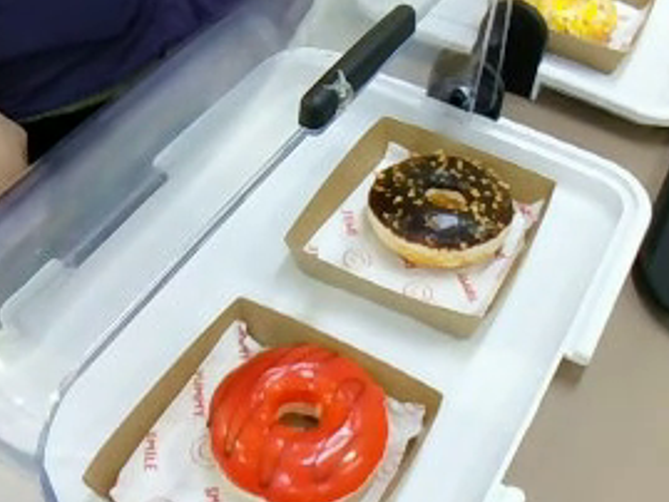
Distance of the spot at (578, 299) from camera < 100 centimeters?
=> Yes
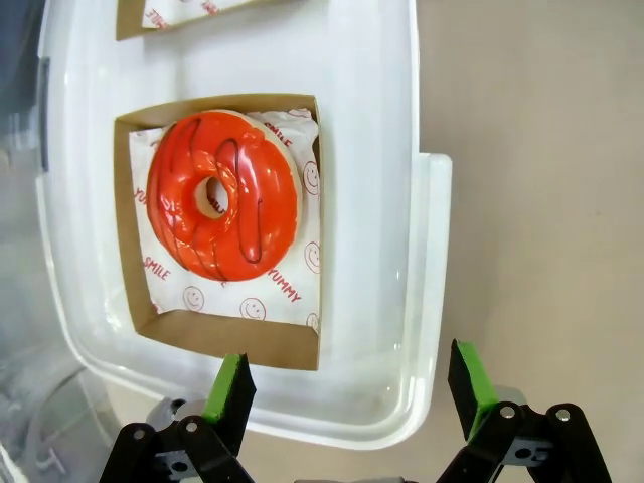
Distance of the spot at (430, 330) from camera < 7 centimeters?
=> No
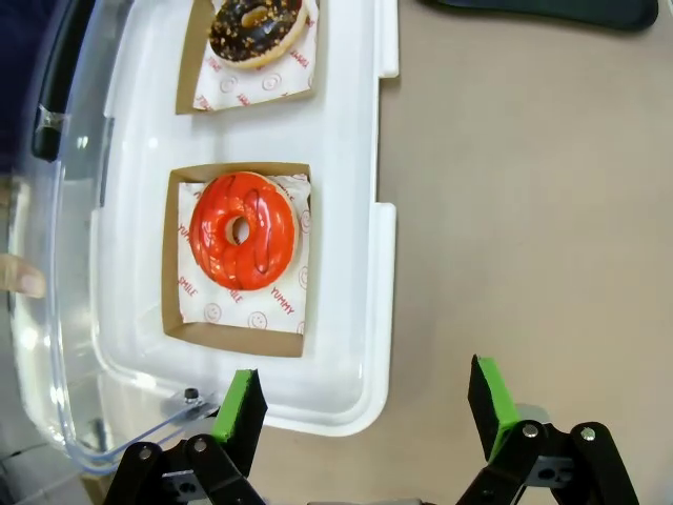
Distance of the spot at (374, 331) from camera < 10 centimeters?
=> No
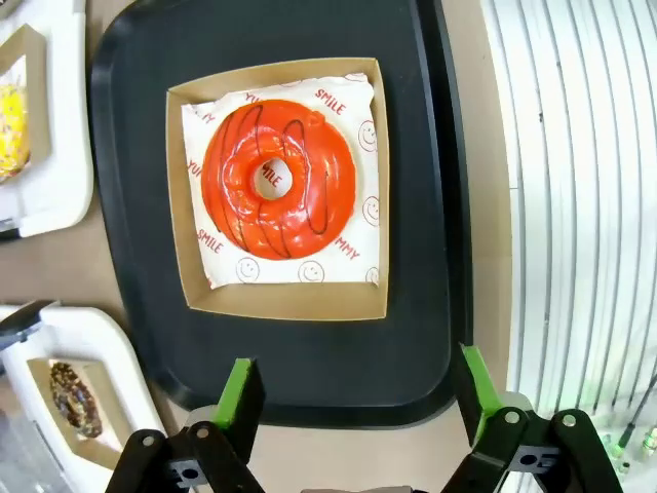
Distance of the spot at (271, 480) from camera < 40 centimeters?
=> Yes
